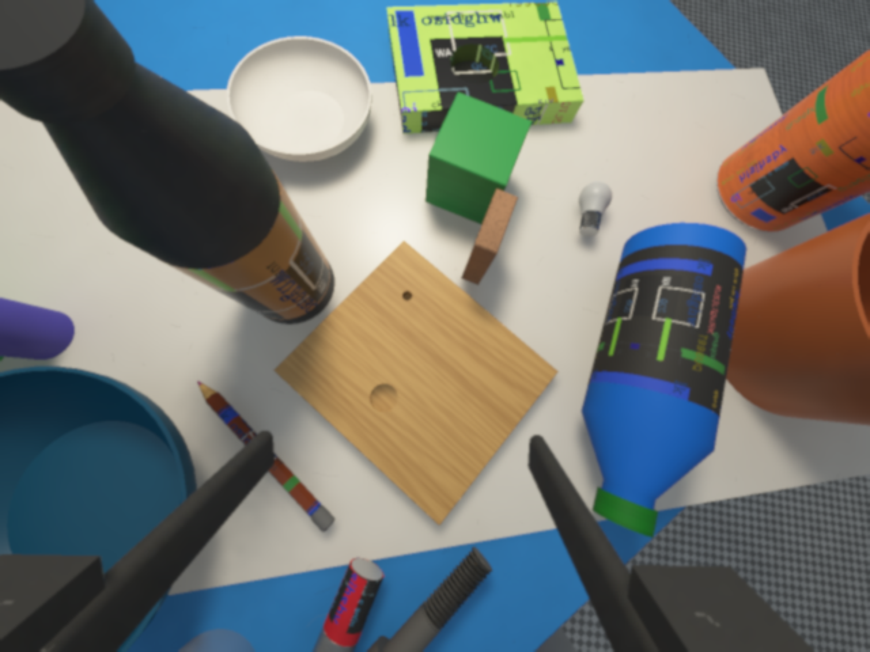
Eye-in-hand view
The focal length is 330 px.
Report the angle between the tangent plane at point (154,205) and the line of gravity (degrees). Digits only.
25

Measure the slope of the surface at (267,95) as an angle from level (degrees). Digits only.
28

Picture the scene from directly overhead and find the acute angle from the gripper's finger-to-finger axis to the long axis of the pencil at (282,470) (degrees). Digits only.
43

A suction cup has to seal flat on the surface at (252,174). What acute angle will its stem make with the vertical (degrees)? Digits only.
65

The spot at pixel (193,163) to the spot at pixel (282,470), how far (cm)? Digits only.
16.8

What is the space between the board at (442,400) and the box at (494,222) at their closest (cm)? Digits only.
0.9

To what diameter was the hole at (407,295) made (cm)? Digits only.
0.7

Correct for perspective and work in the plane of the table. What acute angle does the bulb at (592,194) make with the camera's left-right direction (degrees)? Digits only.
74

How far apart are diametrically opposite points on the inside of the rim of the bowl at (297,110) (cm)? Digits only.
9.5

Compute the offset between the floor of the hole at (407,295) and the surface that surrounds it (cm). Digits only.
0.9

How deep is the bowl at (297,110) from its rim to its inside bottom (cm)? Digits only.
2.2

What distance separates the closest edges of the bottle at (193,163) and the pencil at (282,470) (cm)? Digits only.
5.3

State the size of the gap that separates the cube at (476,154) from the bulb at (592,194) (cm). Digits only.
5.4

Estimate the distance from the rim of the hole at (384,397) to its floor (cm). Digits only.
0.6

